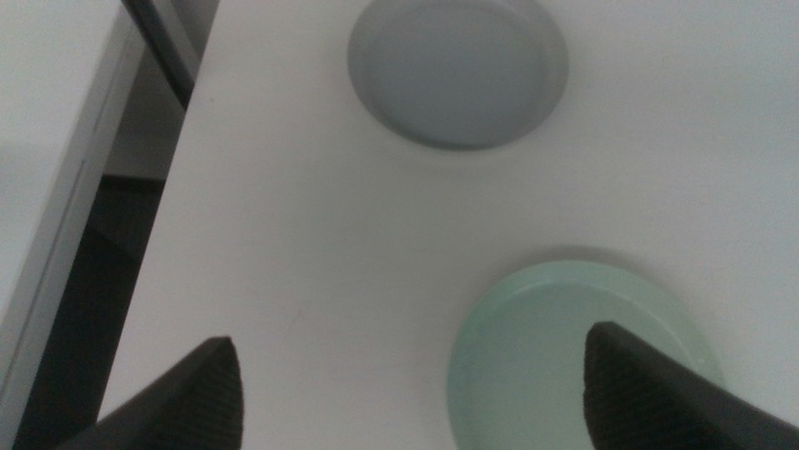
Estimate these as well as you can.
In the wrist cam view, is the grey-blue bowl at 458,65 up or down from where the gripper points, and by how much in cm? Format: JSON Use signs: + is up.
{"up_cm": 2.5}
Is the grey-blue bowl leftwards compared to the claw? Format: JSON
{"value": false}
Distance the end effector must still advance to draw even with the grey-blue bowl in cm? Format: JSON
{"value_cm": 42.2}
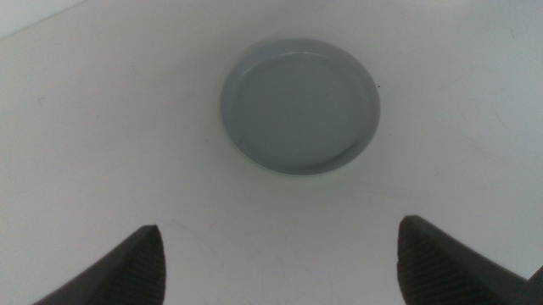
Is the grey-blue bowl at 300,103 leftwards compared to the claw? Format: JSON
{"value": false}
Distance the end effector must still advance to draw even with the grey-blue bowl in cm? Format: JSON
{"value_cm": 37.0}
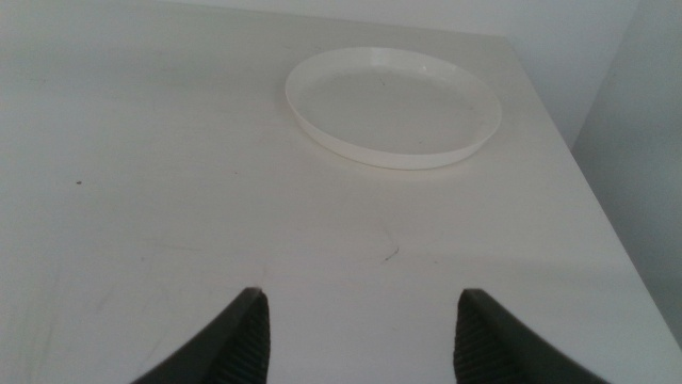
Is the white bowl at 394,106 leftwards compared to the claw? Format: JSON
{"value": false}
Distance the end effector must still advance to draw even with the white bowl at 394,106 in cm? Format: JSON
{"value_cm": 34.2}
